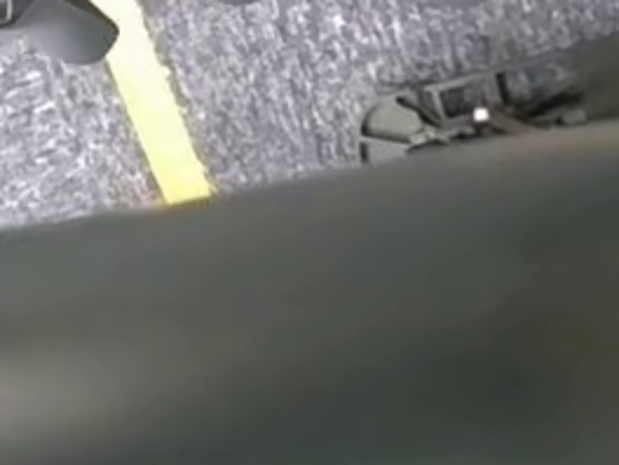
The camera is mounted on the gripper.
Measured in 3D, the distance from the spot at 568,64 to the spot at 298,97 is 20.1 centimeters.
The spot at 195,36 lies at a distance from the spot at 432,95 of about 20.3 centimeters.
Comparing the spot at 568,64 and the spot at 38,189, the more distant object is the spot at 38,189.
